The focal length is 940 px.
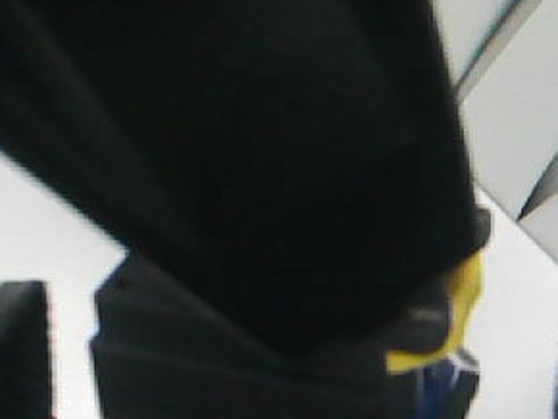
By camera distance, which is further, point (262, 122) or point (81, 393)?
point (81, 393)

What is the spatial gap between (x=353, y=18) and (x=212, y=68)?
15 millimetres

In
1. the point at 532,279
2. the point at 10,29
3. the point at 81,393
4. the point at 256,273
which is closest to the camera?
the point at 10,29

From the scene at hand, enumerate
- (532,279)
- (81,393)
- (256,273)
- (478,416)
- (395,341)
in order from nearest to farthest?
(256,273) < (395,341) < (81,393) < (478,416) < (532,279)

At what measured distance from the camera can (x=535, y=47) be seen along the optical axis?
1.684ft

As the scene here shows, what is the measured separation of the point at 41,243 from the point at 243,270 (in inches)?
15.46

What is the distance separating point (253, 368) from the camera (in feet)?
0.46

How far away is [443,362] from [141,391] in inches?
2.77

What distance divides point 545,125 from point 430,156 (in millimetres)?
454

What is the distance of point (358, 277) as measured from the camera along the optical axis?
0.12 metres

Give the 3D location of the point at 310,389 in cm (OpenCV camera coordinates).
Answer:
(0.5, 2.6, 13.9)

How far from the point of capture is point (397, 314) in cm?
12.9

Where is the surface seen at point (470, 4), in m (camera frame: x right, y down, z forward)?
(0.112, -0.120, 0.539)

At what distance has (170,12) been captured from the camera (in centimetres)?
8.9

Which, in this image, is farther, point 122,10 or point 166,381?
point 166,381

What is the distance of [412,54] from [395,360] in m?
0.06

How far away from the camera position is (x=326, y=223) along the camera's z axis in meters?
0.11

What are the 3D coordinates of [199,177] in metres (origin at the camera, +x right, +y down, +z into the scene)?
(-0.009, -0.003, 0.103)

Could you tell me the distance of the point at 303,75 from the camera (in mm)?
98

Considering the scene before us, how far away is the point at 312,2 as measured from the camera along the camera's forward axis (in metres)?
0.09

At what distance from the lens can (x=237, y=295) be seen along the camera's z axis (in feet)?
0.39

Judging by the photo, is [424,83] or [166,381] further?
[166,381]
